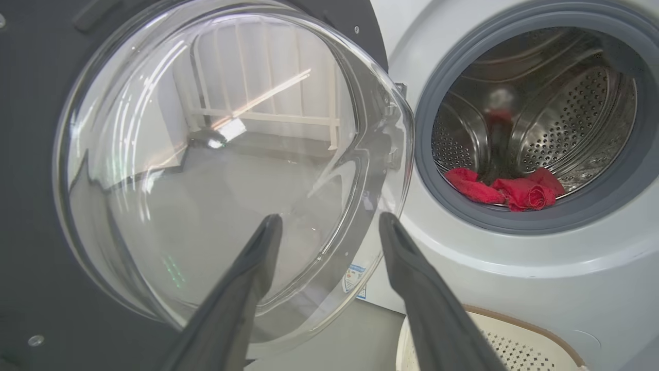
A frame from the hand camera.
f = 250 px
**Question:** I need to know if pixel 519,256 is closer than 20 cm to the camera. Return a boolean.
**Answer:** false

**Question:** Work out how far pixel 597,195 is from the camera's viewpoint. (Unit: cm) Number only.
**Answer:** 34.9

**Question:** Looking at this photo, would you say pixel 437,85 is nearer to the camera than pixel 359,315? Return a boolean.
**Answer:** true

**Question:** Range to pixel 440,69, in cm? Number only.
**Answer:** 35.6

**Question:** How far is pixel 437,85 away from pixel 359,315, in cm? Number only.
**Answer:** 53.7

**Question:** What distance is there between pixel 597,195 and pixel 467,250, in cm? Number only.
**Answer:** 21.0

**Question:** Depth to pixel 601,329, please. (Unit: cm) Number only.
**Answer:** 42.0

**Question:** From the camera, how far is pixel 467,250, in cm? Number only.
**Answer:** 47.4

